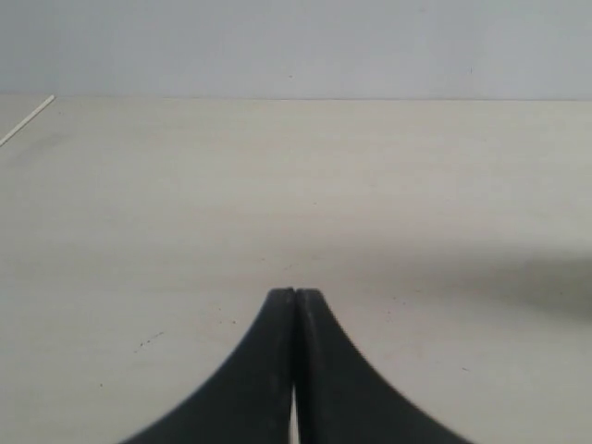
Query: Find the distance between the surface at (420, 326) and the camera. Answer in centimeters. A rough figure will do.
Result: 33cm.
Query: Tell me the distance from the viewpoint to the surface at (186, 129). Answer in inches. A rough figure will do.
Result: 23in.
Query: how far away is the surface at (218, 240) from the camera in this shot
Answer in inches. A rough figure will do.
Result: 16in.
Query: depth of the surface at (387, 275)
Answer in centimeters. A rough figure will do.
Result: 37cm.
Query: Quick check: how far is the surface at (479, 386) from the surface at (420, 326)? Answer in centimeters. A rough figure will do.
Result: 5cm.
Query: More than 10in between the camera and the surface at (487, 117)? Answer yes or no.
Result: Yes.
